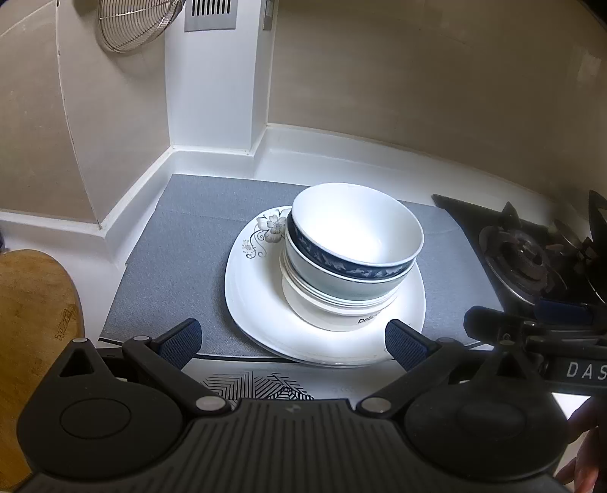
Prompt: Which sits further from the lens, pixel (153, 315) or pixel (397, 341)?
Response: Pixel (153, 315).

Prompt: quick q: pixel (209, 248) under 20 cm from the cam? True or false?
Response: False.

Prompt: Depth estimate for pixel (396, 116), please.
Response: 52.0 cm.

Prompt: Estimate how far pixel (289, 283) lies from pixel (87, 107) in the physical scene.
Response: 28.7 cm.

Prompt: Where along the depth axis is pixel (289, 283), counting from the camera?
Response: 24.9 cm.

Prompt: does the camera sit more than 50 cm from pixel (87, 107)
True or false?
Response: False.

